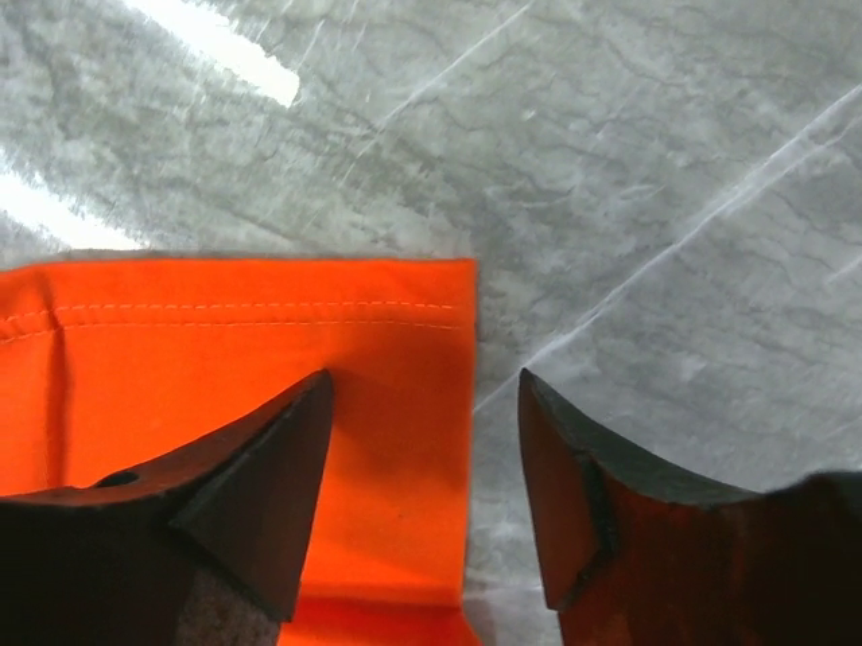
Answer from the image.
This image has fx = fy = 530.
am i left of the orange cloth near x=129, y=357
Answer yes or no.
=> No.
